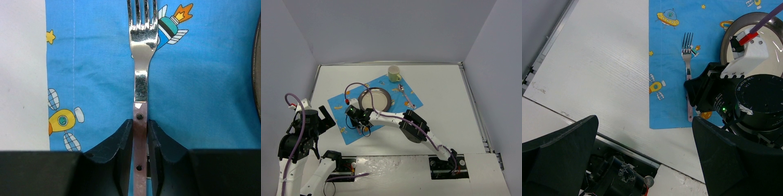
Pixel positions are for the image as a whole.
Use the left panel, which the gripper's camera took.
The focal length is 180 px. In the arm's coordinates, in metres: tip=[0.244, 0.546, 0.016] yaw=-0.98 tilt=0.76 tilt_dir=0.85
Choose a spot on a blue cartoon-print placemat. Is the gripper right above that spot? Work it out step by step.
Blue cartoon-print placemat: pixel (212, 81)
Where the gripper would land: (139, 123)
Error right in the image ~ 0.057 m
Error up in the image ~ 0.035 m
Image right, in the arm's axes = (cos(yaw), sin(yaw)) = (cos(-0.98), sin(-0.98)) = (0.557, -0.830)
Image up, in the arm's axes = (-sin(yaw), cos(yaw)) = (0.830, 0.557)
Move = error right * image right + error up * image up = 0.057 * (0.557, -0.830) + 0.035 * (0.830, 0.557) = (0.061, -0.028) m
Target = tip + move = (0.244, 0.546) + (0.061, -0.028) = (0.305, 0.518) m
Length of the move = sqrt(0.061**2 + (-0.028)**2) = 0.067 m
Lined up (within 0.02 m)? 0.067 >= 0.02, so no
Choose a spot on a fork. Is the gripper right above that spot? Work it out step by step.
Fork: pixel (141, 81)
Where the gripper would land: (139, 123)
Error right in the image ~ 0.002 m
Error up in the image ~ 0.035 m
Image right, in the arm's axes = (cos(yaw), sin(yaw)) = (cos(-0.98), sin(-0.98)) = (0.557, -0.830)
Image up, in the arm's axes = (-sin(yaw), cos(yaw)) = (0.830, 0.557)
Move = error right * image right + error up * image up = 0.002 * (0.557, -0.830) + 0.035 * (0.830, 0.557) = (0.030, 0.018) m
Target = tip + move = (0.244, 0.546) + (0.030, 0.018) = (0.274, 0.564) m
Length of the move = sqrt(0.030**2 + 0.018**2) = 0.035 m
Lined up (within 0.02 m)? 0.035 >= 0.02, so no
